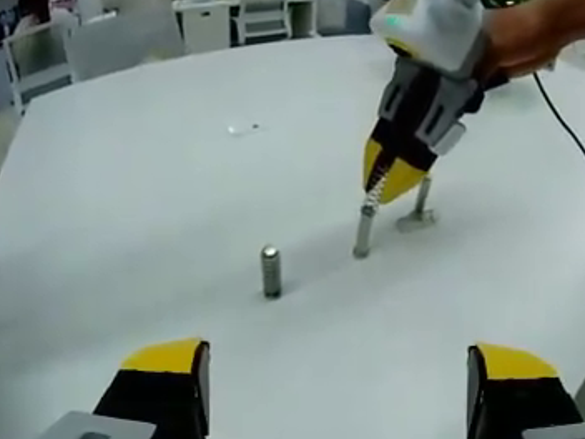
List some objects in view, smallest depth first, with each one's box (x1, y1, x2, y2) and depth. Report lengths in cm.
1. silver metal cylinder: [261, 244, 283, 299]; 27.4 cm
2. silver metal cylinder: [352, 205, 377, 259]; 35.0 cm
3. silver metal bolt: [397, 176, 435, 233]; 41.0 cm
4. white office chair: [66, 8, 184, 83]; 91.7 cm

